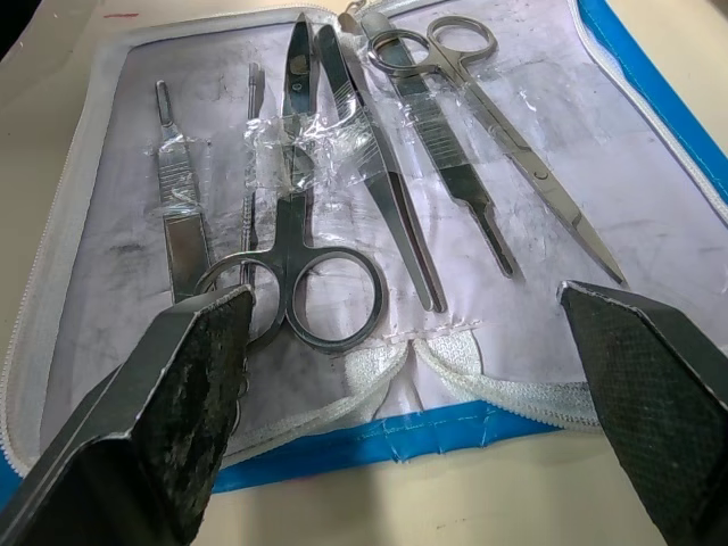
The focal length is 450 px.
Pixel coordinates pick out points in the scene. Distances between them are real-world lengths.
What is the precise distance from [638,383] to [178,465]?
0.073m

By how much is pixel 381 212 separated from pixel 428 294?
0.085 ft

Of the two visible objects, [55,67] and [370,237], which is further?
[55,67]

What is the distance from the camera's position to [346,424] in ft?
0.304

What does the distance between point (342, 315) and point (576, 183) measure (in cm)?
7.2

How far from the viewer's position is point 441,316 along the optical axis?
4.04 inches

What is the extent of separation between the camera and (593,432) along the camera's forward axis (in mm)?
88

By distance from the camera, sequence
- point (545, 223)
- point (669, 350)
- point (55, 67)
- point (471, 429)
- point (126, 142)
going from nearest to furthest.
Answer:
point (669, 350) < point (471, 429) < point (545, 223) < point (126, 142) < point (55, 67)

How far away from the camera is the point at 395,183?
12.1 centimetres

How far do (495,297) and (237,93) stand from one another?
0.362ft

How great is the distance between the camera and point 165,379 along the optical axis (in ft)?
0.201

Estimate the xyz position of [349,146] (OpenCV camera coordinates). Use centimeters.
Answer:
(-0.4, -3.6, 13.0)

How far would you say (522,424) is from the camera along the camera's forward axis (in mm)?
90

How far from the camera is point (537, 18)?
6.37 inches

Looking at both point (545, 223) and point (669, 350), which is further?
point (545, 223)

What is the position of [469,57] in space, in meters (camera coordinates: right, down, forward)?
(0.036, -0.071, 0.150)

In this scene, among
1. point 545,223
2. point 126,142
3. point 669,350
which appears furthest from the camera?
point 126,142

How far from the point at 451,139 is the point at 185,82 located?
0.316 feet

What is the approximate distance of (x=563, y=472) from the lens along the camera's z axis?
0.084 m

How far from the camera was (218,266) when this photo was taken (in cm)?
11.3

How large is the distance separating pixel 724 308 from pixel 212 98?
0.156 m

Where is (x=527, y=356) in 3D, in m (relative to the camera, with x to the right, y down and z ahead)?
(0.036, 0.019, 0.097)

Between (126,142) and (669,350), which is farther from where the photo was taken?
(126,142)
